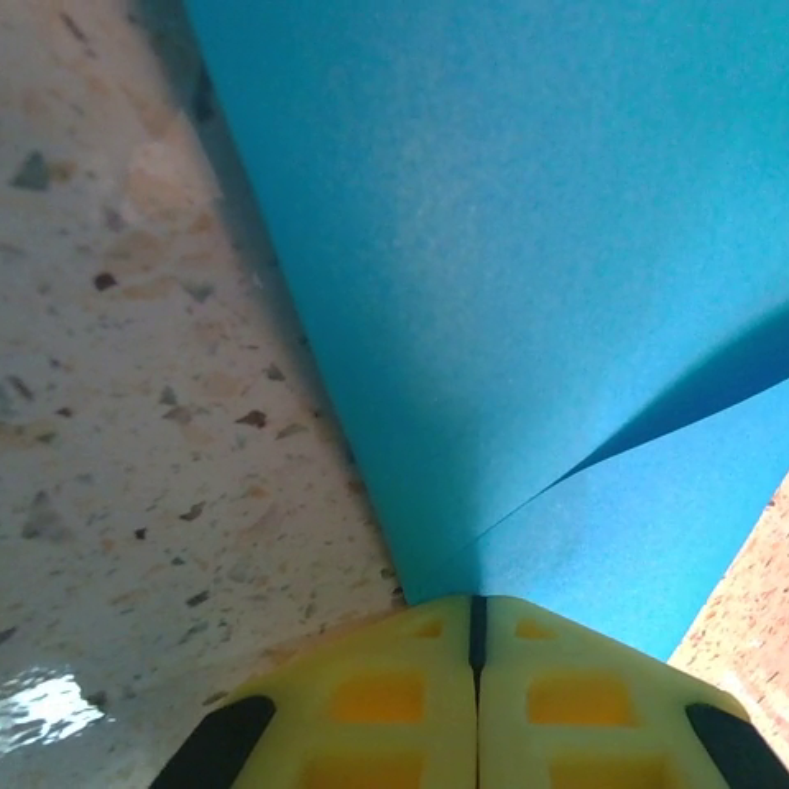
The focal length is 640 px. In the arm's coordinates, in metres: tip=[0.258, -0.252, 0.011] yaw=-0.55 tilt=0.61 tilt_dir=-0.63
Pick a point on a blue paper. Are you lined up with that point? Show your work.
Blue paper: at (577, 230)
Going straight down, the gripper lands at: (469, 617)
Gap right in the image ≈ 0.015 m
Gap up in the image ≈ 0.056 m
Image right, in the arm's axes = (cos(yaw), sin(yaw)) = (cos(-0.55), sin(-0.55)) = (0.853, -0.523)
Image up, in the arm's axes = (-sin(yaw), cos(yaw)) = (0.523, 0.853)
Move = gap right * image right + gap up * image up = 0.015 * (0.853, -0.523) + 0.056 * (0.523, 0.853) = (0.042, 0.040) m
New position = tip + move = (0.258, -0.252) + (0.042, 0.040) = (0.300, -0.212) m
Length of the move = sqrt(0.042^2 + 0.040^2) = 0.058 m
Lined up (within 0.02 m)? 0.058 >= 0.02, so no
